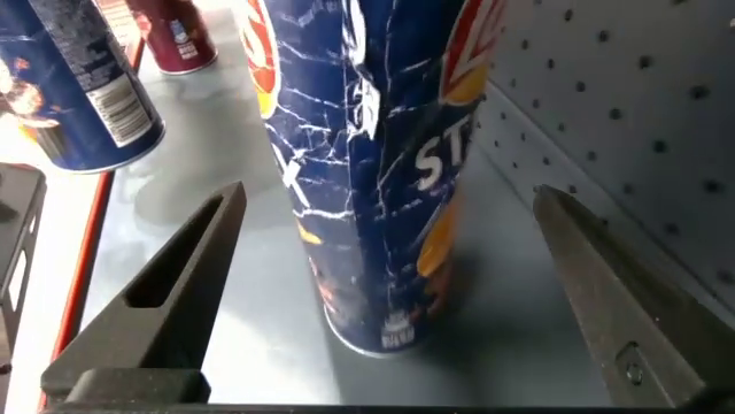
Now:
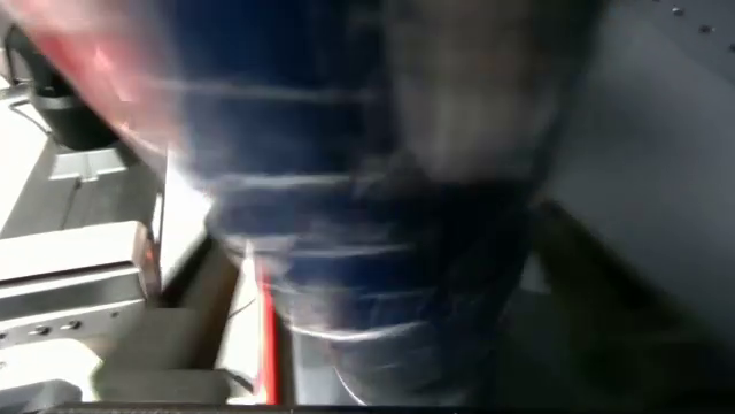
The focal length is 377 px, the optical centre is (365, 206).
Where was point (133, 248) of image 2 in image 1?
out of view
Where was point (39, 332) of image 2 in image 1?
out of view
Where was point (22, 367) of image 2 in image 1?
out of view
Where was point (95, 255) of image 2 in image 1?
out of view
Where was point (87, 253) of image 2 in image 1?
out of view
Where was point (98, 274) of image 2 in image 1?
out of view
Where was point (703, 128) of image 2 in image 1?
[468, 186]
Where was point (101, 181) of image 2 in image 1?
out of view
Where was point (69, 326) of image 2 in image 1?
out of view
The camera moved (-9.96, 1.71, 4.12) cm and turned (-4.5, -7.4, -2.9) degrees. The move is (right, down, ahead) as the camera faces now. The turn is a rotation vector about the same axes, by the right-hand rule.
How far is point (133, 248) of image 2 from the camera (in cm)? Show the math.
In image 1: out of view, so can't triangulate
Depth by eye: about 35.9 cm
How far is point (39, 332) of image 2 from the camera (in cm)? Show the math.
In image 1: out of view, so can't triangulate
Depth by eye: about 32.9 cm
